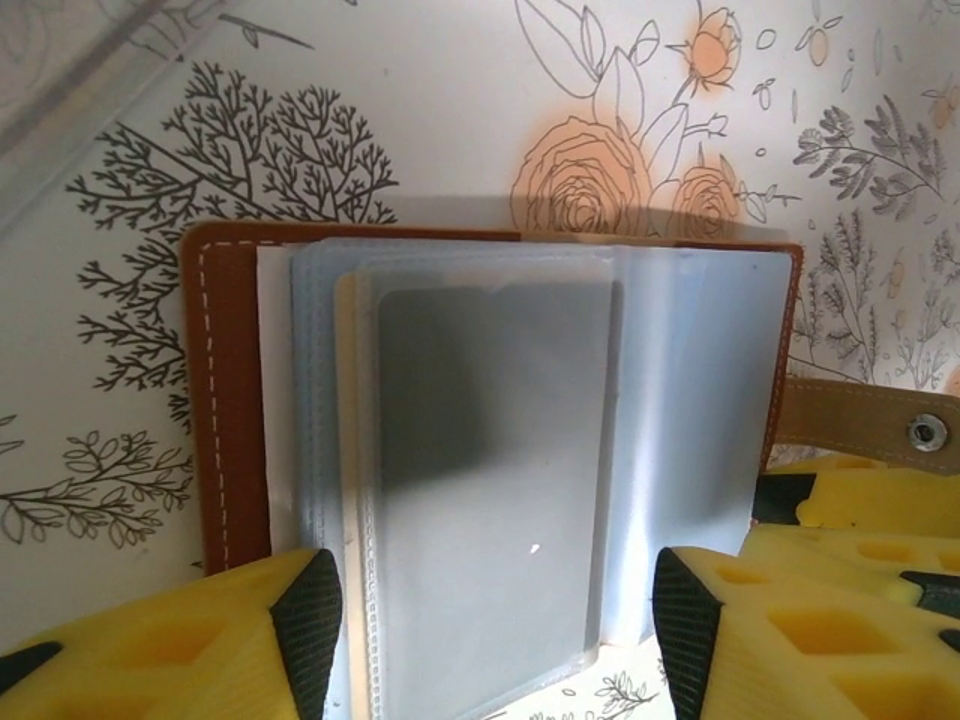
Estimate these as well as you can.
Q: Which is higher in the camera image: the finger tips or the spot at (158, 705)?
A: The finger tips.
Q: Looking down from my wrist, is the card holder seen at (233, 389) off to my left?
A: Yes.
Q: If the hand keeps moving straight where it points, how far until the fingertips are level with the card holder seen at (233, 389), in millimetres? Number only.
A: 7
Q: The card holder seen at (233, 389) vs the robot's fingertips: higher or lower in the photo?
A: Higher.
